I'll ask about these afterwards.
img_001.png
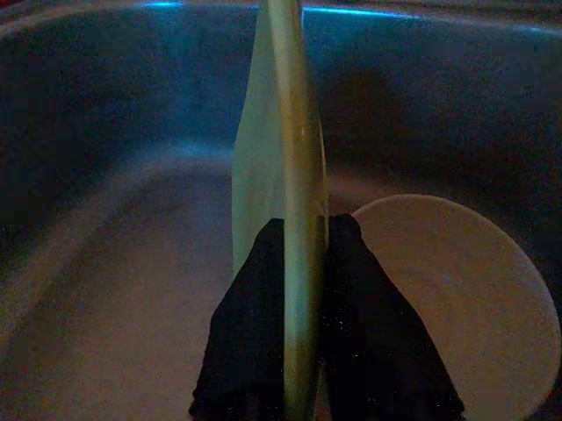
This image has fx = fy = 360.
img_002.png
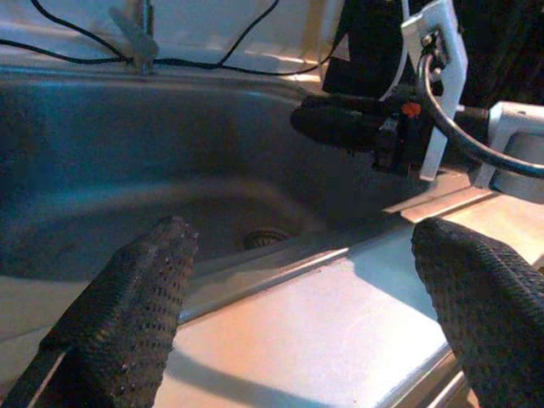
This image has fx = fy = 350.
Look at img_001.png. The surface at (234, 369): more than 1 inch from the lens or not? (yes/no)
yes

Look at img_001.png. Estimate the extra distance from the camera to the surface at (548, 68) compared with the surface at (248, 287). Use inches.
about 6.4 inches

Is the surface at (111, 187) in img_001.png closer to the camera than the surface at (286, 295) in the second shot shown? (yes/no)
no

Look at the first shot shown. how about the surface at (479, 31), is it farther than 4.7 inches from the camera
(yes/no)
yes

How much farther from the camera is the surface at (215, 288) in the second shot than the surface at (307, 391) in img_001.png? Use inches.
4.2 inches

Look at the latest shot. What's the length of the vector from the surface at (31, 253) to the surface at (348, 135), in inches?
about 14.4 inches

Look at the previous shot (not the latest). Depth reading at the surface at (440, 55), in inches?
about 10.1 inches

